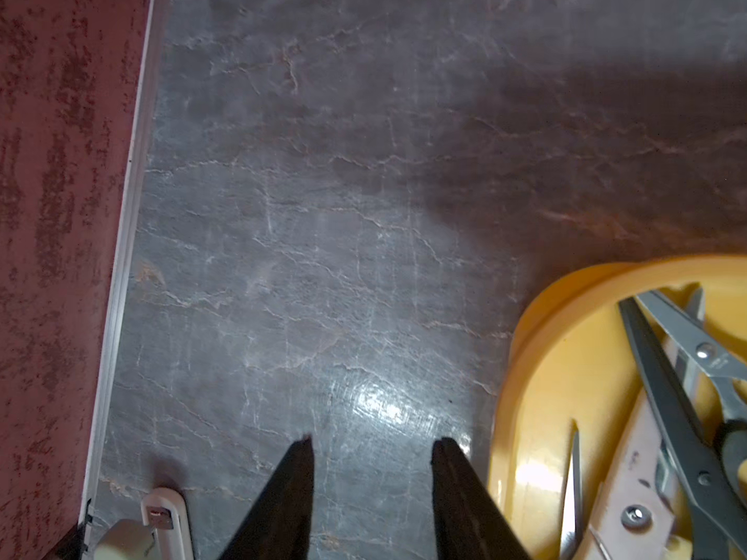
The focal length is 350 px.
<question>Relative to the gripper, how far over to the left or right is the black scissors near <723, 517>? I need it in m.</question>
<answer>The side-to-side move that centers the gripper on the black scissors near <723, 517> is 0.129 metres right.</answer>
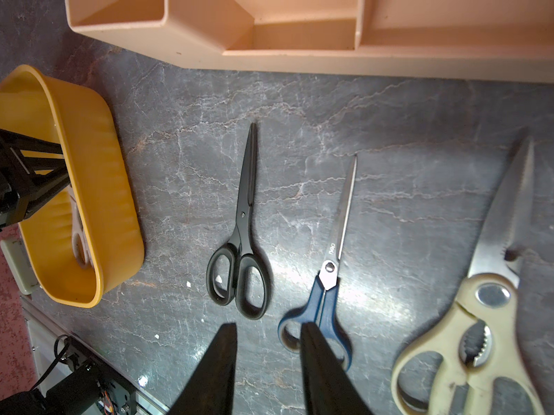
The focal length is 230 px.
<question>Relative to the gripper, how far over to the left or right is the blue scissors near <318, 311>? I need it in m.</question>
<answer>The side-to-side move that centers the gripper on the blue scissors near <318, 311> is 0.045 metres right.</answer>
